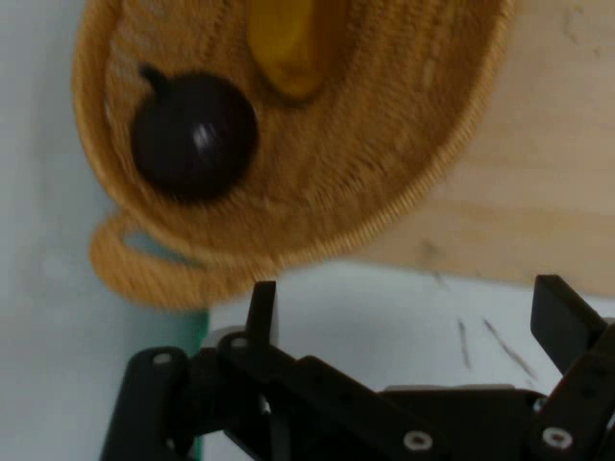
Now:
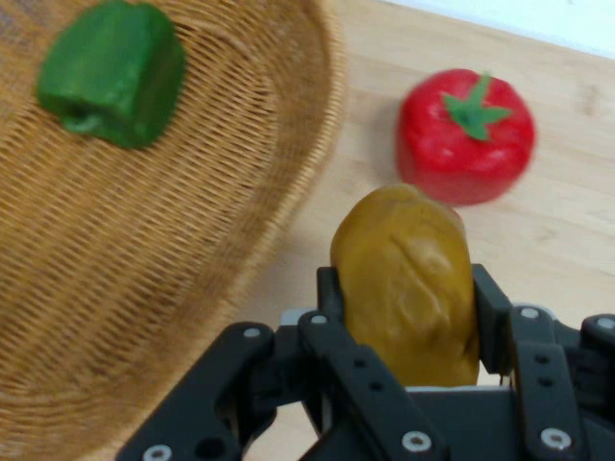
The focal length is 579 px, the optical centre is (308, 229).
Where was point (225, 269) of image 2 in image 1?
[469, 38]
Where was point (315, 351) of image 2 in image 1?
on the gripper
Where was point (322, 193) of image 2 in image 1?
out of view
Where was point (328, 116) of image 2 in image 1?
out of view
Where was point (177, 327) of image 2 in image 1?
[434, 107]
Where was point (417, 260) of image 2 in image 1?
out of view
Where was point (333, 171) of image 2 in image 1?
out of view
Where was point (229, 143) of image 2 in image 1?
out of view
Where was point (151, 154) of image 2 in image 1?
out of view
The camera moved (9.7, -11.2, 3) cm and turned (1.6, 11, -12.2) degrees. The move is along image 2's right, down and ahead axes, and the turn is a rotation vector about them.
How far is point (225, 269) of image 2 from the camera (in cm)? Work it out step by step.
Match in image 1: (469, 38)
Lens distortion: small
Corrected for the turn = (469, 38) rotated by (-1.6, -11, 12.2) degrees = (387, 88)
Shift in y = 88 − 269 = -181 px
Pixels from centre = 88 − 229 = -141 px
Depth = (focal length × move down − pixels from centre × move ahead) ÷ shift = (579 × (-11.2) − (-141) × 3) ÷ (-181) = (-6484.8 − (-423)) ÷ (-181) = -6061.8 ÷ (-181) = 33.5 cm
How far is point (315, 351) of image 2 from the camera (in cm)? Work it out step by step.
Match in image 1: it moves with the camera, so can't triangulate
Depth by eye ≈ 13.1 cm
